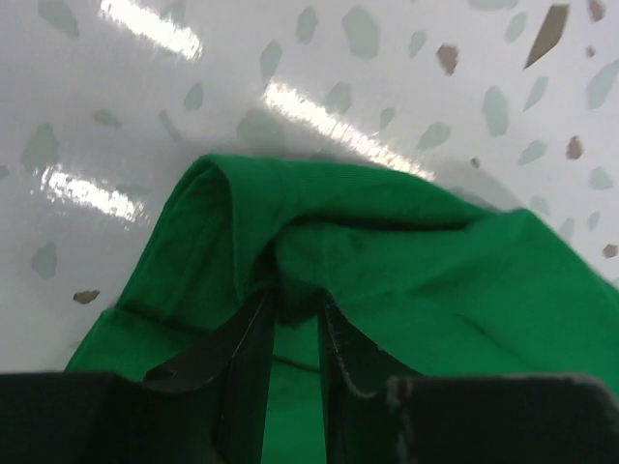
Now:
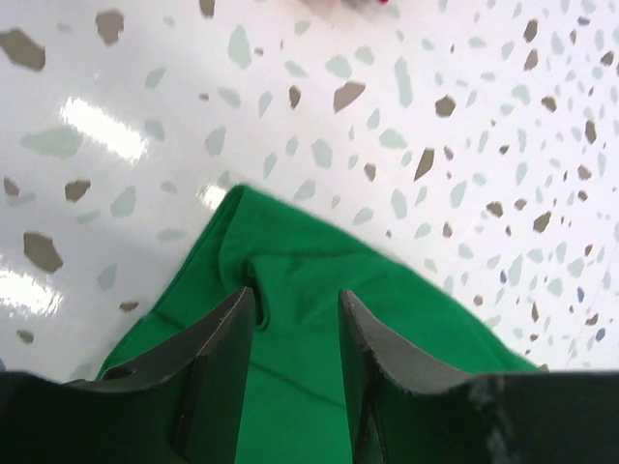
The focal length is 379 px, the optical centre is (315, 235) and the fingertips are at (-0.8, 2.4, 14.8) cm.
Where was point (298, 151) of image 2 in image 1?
[318, 32]
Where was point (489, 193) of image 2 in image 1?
out of view
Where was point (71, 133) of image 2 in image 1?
out of view
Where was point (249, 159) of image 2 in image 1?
[234, 58]
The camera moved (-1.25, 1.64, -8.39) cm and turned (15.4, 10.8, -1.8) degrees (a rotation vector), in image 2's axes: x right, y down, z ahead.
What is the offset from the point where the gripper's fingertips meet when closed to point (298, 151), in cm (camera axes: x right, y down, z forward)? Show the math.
In image 1: (318, 32)
Lens distortion: small
Corrected for the turn = (318, 32) rotated by (-15.4, -10.8, 1.8) degrees = (253, 147)
Shift in x = 253 - 298 = -45 px
Pixels from centre = 253 - 315 = -62 px
Depth = (focal length * move right - pixels from centre * move ahead) / shift = (379 * (-1.25) - (-62) * (-8.39)) / (-45) = (-473.75 - 520.18) / (-45) = -993.93 / (-45) = 22.1 cm
Right of the camera = (x - centre x) * depth / focal length = (298 - 315) * 22.1 / 379 = -1.0 cm
Down from the camera = (y - centre y) * depth / focal length = (151 - 235) * 22.1 / 379 = -4.9 cm
From the fingertips = (right, down, depth) - fingertips = (-1.0, -4.9, 22.1) - (-0.8, 2.4, 14.8) = (-0.2, -7.3, 7.3) cm
Would closing now pinch that exact spot? no
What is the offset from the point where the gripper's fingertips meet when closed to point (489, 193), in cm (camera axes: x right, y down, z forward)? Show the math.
In image 1: out of view, so can't triangulate
Depth by eye ≈ 29.3 cm
Right of the camera ≈ 13.6 cm
Down from the camera ≈ -3.2 cm
From the fingertips = (right, down, depth) - fingertips = (13.6, -3.2, 29.3) - (-0.8, 2.4, 14.8) = (14.4, -5.6, 14.5) cm
Would closing now pinch that exact spot? no
